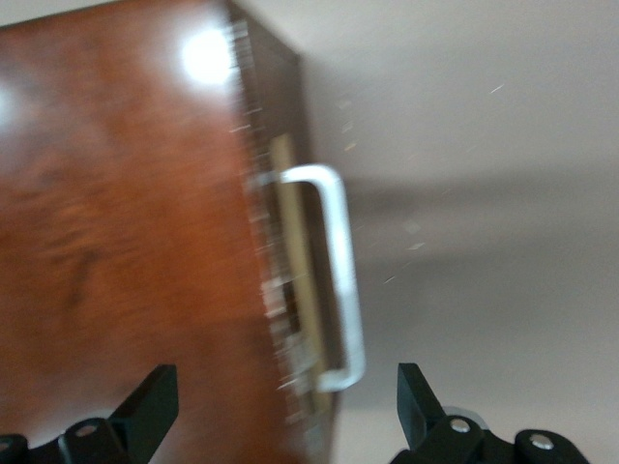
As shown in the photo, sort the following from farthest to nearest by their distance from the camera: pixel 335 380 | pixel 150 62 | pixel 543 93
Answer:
pixel 543 93, pixel 335 380, pixel 150 62

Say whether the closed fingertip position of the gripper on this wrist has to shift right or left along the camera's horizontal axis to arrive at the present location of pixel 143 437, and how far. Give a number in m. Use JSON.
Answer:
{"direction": "left", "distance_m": 0.045}

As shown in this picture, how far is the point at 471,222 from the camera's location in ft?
1.26

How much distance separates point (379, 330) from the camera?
1.432ft

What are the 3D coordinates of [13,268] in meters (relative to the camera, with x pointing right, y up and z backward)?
(-0.176, -0.019, -0.219)

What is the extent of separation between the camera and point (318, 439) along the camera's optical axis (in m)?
0.24

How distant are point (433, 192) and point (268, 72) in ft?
0.74

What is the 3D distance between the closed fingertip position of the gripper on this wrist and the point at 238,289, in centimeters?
6.0

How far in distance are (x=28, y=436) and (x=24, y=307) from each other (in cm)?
10.6

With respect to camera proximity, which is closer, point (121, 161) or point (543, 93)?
point (121, 161)

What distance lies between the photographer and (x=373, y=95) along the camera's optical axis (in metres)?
0.36

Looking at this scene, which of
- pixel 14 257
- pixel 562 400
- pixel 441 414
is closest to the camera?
pixel 441 414

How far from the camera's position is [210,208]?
0.628 ft

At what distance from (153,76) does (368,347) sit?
1.213ft

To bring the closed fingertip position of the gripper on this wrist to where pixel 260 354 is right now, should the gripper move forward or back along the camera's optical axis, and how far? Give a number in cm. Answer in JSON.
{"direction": "forward", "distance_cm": 5.3}

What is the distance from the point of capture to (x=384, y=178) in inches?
14.99

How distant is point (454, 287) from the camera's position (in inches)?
16.05

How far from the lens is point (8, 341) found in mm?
237

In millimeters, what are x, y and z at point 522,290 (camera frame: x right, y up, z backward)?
(225, -58, -398)

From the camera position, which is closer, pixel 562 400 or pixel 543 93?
pixel 543 93

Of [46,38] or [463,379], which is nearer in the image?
[46,38]

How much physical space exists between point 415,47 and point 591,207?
230 millimetres

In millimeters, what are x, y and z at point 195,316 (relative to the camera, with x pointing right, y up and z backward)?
(-67, -46, -214)

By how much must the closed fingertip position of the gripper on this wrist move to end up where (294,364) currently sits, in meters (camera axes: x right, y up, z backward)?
(0.000, -0.014, -0.056)

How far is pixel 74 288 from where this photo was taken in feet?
0.71

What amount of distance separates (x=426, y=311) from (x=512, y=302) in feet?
0.30

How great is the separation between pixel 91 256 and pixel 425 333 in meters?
0.35
